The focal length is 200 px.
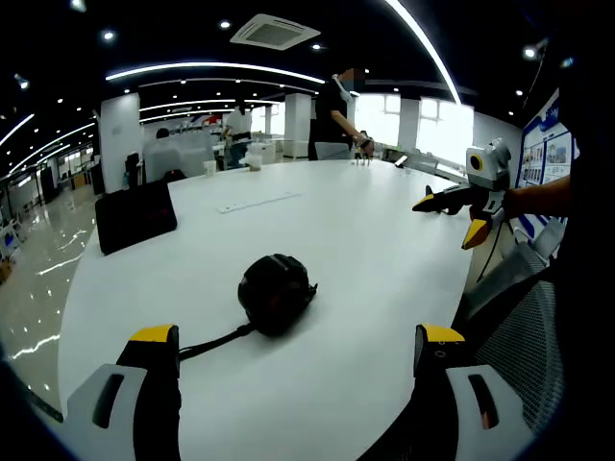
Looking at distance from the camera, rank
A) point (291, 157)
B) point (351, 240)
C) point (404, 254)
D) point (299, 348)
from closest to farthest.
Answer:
point (299, 348) → point (404, 254) → point (351, 240) → point (291, 157)

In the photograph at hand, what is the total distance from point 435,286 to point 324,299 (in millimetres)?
215

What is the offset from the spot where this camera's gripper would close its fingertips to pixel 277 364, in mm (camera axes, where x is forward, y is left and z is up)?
(81, 32, -90)

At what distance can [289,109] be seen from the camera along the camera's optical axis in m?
5.402

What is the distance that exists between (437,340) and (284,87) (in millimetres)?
6834

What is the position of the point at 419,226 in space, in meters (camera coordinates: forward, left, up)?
(0.535, -0.351, 0.025)

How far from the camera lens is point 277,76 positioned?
4.203m

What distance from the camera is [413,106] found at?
396.5 cm

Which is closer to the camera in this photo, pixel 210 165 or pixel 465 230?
pixel 465 230

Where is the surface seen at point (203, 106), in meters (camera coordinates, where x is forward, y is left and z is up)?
(5.264, 3.332, 4.337)

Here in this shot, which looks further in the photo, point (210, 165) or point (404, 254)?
point (210, 165)

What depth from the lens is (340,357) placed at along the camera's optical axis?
0.207m

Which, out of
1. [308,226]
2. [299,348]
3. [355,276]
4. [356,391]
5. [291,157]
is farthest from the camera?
[291,157]

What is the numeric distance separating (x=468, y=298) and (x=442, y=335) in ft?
1.019

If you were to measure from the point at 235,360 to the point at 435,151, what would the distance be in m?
5.646

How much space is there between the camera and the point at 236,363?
0.625 ft

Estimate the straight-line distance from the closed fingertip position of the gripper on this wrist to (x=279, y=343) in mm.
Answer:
134

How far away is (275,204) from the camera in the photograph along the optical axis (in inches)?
24.67

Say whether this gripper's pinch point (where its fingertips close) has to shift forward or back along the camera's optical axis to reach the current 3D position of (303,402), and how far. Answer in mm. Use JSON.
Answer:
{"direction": "forward", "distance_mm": 43}

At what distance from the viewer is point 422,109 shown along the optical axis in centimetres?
387.9

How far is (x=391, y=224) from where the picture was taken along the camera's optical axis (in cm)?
53.5

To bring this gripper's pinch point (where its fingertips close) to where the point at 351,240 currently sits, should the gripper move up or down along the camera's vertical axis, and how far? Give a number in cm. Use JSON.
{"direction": "up", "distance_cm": 4.5}

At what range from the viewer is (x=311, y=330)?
24.1cm

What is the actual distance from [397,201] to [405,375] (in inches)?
26.90

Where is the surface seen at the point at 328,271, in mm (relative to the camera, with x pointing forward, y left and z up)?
(349, -46, -64)

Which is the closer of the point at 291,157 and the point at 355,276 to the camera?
the point at 355,276

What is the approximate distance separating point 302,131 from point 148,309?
6.320m
